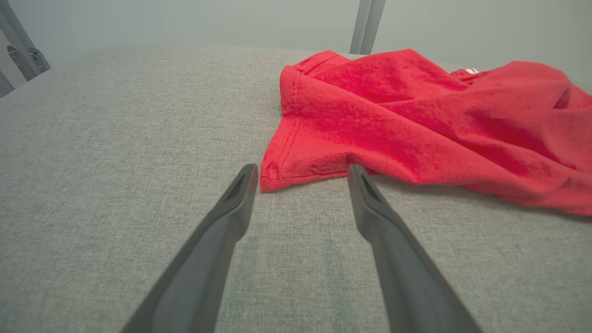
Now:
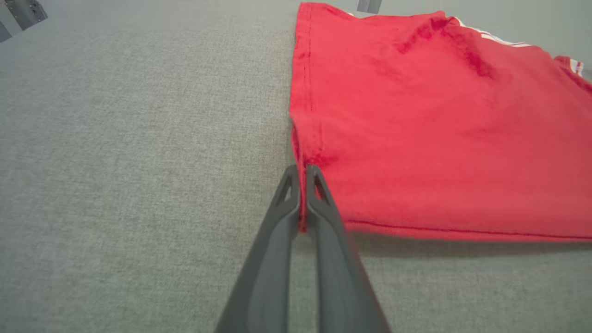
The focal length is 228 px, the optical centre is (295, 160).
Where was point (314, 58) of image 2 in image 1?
[291, 131]
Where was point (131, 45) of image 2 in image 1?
[91, 125]
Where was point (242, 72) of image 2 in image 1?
[206, 156]
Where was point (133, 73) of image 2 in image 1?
[84, 167]
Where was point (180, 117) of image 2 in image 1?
[124, 230]
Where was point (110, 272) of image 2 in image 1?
out of view
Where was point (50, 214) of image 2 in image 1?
out of view
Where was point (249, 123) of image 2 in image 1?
hidden
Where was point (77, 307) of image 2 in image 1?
out of view
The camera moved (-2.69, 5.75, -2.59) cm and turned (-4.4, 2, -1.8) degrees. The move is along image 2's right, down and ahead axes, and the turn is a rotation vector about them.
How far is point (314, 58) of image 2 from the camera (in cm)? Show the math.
In image 1: (291, 131)
Lens distortion: small
Without the rotation = (291, 131) rotated by (4.4, -2, 1.8) degrees = (284, 113)
Shift in y = 113 - 58 = 55 px
Pixels from centre = 113 - 160 = -47 px
Depth = (focal length * move down - pixels from centre * move ahead) / shift = (228 * 5.75 - (-47) * (-2.59)) / 55 = (1311 - 121.73) / 55 = 1189.27 / 55 = 21.6 cm
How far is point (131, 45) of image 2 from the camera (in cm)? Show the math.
In image 1: (91, 125)
Lens distortion: too large to triangulate
Depth: about 20.3 cm
